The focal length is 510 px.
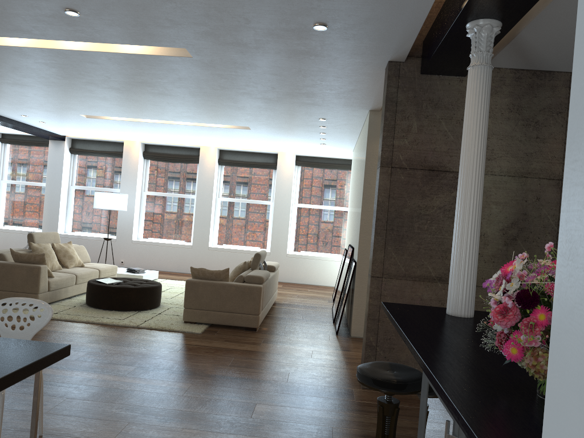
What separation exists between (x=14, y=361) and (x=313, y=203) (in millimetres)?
9960

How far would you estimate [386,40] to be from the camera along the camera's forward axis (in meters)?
4.11

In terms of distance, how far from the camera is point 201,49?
4.74m

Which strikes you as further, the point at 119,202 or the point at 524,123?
the point at 119,202

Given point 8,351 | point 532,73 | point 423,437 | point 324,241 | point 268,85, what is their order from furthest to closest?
1. point 324,241
2. point 268,85
3. point 532,73
4. point 8,351
5. point 423,437

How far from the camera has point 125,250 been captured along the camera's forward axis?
12.0 meters

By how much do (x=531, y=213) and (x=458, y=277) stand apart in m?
1.63

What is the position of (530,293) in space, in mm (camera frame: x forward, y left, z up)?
(1674, -788, -246)

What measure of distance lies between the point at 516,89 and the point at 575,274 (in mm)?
4095

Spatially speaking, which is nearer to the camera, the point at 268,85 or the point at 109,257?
the point at 268,85

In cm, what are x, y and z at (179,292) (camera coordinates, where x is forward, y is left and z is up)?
(901, 200, -131)

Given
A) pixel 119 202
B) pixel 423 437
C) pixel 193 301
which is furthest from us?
pixel 119 202

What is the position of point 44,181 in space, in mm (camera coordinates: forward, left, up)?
(12502, 6125, 937)

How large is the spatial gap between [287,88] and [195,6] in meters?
2.23

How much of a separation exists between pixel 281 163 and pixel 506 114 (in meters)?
7.54

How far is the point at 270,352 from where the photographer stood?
5.57 meters

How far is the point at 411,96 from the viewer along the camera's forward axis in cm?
460

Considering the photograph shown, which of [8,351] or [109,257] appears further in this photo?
[109,257]

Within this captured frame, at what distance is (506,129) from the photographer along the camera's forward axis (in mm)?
4537

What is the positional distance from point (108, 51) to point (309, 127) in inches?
151

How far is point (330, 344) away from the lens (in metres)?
6.18

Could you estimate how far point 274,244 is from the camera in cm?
1174

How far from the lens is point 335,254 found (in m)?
12.0
